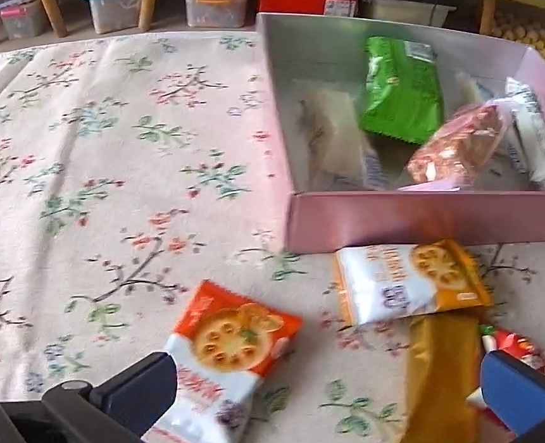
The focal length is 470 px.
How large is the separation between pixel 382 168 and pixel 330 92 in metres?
0.065

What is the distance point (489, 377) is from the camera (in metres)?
0.117

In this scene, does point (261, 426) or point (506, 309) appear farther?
point (506, 309)

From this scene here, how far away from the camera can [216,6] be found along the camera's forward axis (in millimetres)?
1038

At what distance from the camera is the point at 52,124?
310 millimetres

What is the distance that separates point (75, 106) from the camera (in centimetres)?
32.4

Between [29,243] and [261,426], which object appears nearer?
[261,426]

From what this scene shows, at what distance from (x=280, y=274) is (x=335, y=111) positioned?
12.0 cm

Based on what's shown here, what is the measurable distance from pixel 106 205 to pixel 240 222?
0.264ft

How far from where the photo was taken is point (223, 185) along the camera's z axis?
280 millimetres

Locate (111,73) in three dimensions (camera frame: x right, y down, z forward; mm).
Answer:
(-132, -120, 353)

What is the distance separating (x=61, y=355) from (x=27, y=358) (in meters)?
0.019

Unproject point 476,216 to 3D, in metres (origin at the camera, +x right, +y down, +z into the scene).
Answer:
(0.111, -0.003, 0.241)

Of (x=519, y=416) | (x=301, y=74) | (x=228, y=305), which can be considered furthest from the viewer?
(x=301, y=74)

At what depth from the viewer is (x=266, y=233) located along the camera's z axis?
10.14 inches

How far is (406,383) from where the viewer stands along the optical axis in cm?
20.1

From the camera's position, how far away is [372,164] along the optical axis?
0.273 metres

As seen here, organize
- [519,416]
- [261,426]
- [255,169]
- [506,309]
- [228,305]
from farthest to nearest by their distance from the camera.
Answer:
[255,169]
[506,309]
[228,305]
[261,426]
[519,416]

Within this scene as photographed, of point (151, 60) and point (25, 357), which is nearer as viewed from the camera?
point (25, 357)

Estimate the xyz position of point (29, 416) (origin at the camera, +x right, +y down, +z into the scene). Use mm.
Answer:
(-51, 39, 82)

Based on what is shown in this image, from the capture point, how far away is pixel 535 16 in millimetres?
1257

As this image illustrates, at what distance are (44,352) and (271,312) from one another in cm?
11.2

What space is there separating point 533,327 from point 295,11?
982 mm
